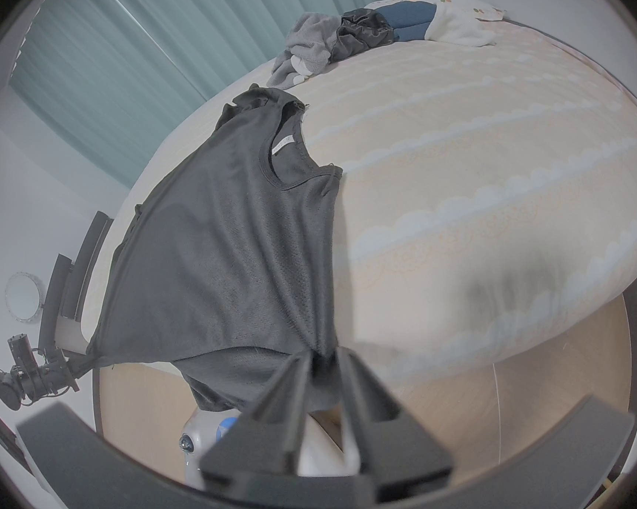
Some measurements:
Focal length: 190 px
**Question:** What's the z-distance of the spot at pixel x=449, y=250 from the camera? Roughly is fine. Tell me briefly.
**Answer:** Roughly 0.10 meters.

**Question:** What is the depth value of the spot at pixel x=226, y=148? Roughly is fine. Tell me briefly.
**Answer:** 0.28 meters from the camera.

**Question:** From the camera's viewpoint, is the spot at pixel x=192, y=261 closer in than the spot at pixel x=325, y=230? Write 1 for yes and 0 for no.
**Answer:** 0

